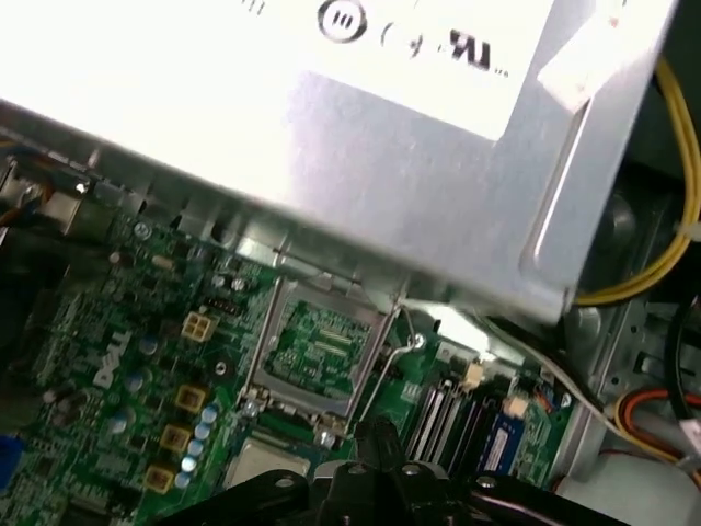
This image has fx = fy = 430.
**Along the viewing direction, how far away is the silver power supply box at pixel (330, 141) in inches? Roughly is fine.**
2 inches

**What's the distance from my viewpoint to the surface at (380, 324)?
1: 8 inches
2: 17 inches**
1

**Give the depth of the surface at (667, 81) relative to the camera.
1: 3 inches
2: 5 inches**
2

